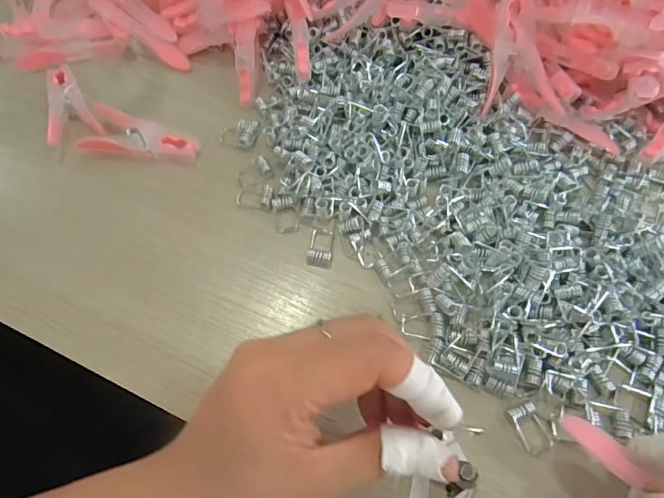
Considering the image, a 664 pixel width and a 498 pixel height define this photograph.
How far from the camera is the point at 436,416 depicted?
16.6cm

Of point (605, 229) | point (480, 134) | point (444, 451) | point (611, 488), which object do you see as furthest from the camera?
point (480, 134)

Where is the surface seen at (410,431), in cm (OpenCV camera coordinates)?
(2.9, 6.9, 17.5)

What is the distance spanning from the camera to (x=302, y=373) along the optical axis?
0.497 feet

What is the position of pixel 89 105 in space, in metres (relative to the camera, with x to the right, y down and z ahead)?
(-0.171, -0.100, 0.320)

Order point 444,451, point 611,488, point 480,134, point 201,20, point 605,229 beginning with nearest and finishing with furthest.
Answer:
point 444,451 → point 611,488 → point 605,229 → point 480,134 → point 201,20

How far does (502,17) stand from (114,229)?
0.283 meters

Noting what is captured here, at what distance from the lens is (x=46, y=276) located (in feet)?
0.893

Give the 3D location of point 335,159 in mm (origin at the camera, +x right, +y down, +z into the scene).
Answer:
(2, -57, 295)

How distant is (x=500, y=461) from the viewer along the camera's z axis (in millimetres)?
223

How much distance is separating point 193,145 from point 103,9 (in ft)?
0.504

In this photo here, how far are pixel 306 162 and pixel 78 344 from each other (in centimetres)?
16.7

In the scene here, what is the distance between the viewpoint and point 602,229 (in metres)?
0.269

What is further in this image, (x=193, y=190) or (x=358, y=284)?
(x=193, y=190)

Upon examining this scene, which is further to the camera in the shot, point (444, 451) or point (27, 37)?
point (27, 37)

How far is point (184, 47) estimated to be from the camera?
348 millimetres

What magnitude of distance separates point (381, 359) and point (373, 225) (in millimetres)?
134

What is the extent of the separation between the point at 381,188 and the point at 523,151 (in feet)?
0.329

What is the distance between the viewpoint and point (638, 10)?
0.976 ft

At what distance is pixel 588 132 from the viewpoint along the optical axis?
30.3cm

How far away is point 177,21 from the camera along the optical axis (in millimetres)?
344

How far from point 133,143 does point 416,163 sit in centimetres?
18.5

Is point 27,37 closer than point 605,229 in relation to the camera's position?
No
